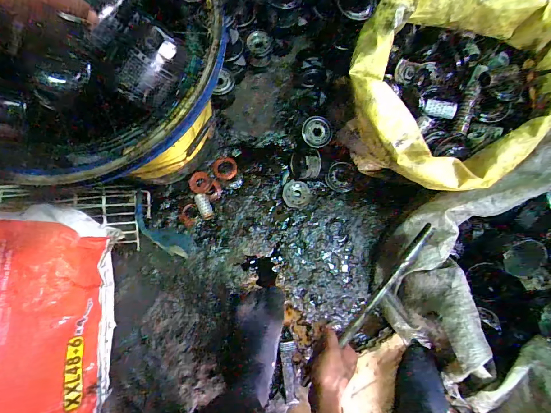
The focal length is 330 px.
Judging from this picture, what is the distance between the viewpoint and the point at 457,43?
1.953 ft

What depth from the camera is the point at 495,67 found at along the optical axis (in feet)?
1.860

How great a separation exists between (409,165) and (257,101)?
39.9 centimetres

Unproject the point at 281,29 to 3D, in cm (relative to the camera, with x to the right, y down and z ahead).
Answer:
(1.3, -38.1, 71.4)

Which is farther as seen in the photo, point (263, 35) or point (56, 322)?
point (263, 35)

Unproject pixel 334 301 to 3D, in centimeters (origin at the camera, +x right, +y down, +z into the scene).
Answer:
(12.4, 20.0, 69.8)

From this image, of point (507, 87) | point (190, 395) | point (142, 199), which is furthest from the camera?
point (142, 199)

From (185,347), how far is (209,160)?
1.296ft

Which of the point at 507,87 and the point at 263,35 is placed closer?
the point at 507,87

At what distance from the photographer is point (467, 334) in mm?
529

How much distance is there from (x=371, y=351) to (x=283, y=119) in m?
0.526

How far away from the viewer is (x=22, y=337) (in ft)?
1.499

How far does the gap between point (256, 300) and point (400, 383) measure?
1.054 feet

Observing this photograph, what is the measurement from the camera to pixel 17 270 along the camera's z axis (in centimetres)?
46.8

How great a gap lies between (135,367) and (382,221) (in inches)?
22.73

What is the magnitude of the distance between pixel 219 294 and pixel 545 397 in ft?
1.860

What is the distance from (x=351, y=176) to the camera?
29.13 inches

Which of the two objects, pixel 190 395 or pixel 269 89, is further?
pixel 269 89

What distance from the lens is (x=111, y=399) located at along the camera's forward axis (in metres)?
0.644

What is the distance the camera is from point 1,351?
442 mm

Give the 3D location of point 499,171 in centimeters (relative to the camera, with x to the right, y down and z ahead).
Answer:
(33.2, -5.3, 49.4)

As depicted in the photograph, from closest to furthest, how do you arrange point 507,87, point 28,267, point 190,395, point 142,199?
point 28,267 → point 507,87 → point 190,395 → point 142,199

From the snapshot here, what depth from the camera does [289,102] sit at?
2.480 feet
